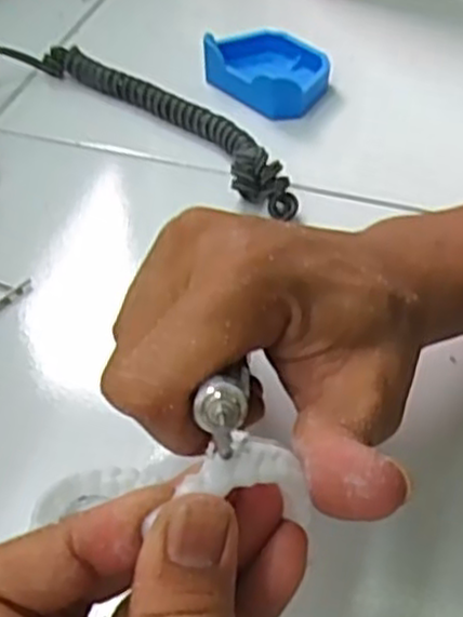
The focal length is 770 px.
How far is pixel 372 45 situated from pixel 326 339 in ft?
1.252

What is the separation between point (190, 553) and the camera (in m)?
0.170

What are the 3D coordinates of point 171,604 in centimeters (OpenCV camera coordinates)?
(-1.3, 6.5, 16.4)

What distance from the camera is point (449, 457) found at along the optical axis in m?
0.327

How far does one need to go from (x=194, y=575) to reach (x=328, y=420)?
60 mm

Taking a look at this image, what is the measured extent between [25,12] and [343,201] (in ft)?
1.041

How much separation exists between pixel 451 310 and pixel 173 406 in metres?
0.125

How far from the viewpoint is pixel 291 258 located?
234 millimetres

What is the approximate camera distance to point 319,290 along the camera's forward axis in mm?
235

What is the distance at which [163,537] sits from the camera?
170mm

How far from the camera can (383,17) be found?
0.595 meters

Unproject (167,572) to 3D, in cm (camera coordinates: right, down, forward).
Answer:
(-1.5, 5.9, 16.8)

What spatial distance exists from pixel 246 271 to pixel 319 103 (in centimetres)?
31.5

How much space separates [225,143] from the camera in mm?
471

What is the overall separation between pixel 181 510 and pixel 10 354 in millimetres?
215

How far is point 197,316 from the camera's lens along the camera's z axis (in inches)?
8.67

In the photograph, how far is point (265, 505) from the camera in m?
0.193

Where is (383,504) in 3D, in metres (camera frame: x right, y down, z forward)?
(0.037, 0.047, 0.182)
